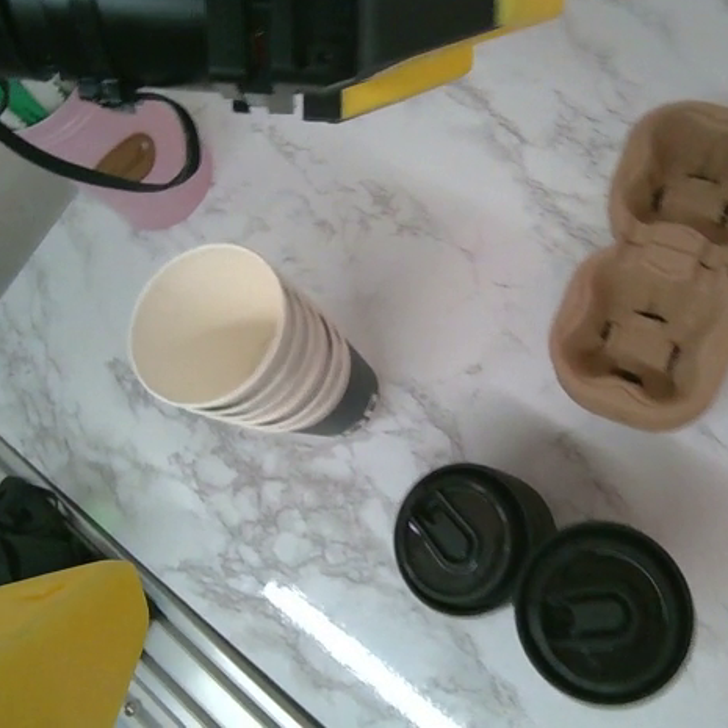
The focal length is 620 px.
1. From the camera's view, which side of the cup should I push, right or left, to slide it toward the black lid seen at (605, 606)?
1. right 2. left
2. left
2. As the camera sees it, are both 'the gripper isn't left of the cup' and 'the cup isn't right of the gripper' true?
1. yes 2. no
1. yes
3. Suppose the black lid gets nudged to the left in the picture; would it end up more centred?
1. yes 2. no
1. yes
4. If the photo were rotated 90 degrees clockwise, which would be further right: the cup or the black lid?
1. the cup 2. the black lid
1. the cup
